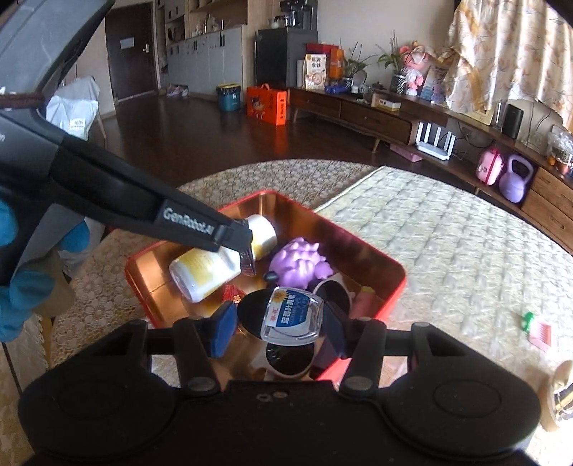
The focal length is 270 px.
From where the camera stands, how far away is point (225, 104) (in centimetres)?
253.3

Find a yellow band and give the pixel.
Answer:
(215, 265)

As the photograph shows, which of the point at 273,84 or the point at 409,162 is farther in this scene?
the point at 273,84

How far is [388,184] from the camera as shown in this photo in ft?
1.45

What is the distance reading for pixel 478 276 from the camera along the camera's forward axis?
0.28 metres

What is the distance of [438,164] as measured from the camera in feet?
4.70

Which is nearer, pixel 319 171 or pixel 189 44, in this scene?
pixel 319 171

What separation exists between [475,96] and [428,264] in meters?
1.62

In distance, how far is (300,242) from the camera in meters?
0.24

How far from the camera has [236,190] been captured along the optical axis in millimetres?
424

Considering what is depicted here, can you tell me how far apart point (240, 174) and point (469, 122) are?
59.31 inches

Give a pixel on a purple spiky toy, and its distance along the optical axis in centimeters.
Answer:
(297, 262), 22.9 centimeters

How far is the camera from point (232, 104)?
8.299 feet

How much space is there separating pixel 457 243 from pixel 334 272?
8.40 inches

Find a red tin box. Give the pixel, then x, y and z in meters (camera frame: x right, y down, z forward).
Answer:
(364,260), at (0.077, 0.014, 0.239)

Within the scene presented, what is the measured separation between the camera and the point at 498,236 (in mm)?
344

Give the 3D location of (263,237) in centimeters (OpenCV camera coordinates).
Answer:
(-1.8, -0.8, 26.4)

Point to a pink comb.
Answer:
[537, 332]

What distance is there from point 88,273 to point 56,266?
0.773 ft

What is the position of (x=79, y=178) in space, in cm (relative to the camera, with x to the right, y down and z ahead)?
(-6.0, -2.0, 6.1)
